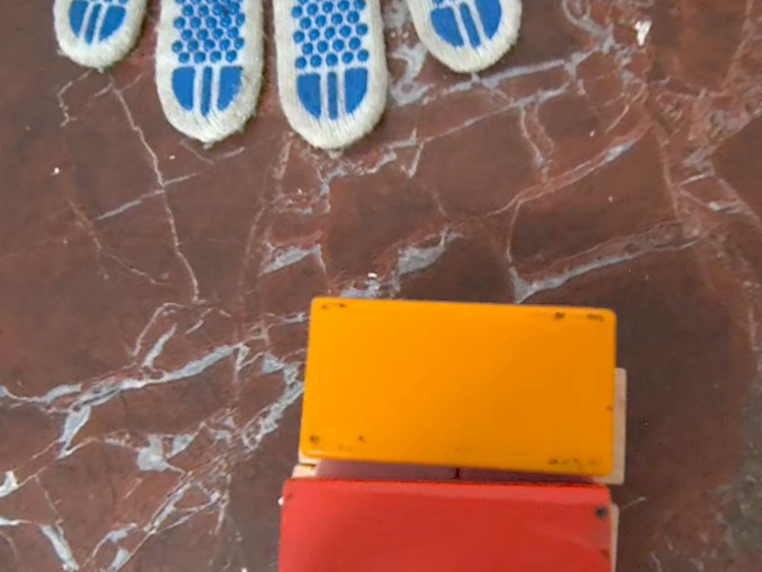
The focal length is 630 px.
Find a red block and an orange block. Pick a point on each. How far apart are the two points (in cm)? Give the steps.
Red block: pixel (443, 568), depth ≈ 11.1 cm
Orange block: pixel (459, 386), depth ≈ 11.6 cm
Difference across the image ≈ 3.0 cm
Depth difference = 11.6 − 11.1 = 0.5 cm
Straight-line distance = √(difference across the image² + depth difference²) = √(3.0² + 0.5²) = 3.0 cm
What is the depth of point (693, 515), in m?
0.15
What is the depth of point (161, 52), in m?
0.17
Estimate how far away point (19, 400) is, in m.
0.17
